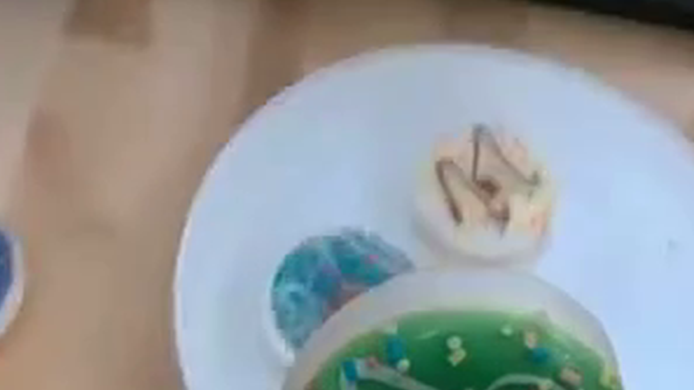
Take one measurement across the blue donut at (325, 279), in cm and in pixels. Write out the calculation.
Actual span ≈ 4.2 cm
Edge pixels: (271, 317), (379, 239)
Span in the image = sqrt((379 - 271)^2 + (317 - 239)^2) = 133 px
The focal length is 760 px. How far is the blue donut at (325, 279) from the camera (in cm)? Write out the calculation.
Distance from the camera = focal length * actual span / span in the image = 760 * 4.2 / 133 = 24.0 cm
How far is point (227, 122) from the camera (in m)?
0.28
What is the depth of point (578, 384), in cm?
8.6
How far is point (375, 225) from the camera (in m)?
0.24
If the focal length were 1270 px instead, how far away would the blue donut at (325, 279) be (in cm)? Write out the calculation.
Distance from the camera = focal length * actual span / span in the image = 1270 * 4.2 / 133 = 40.1 cm
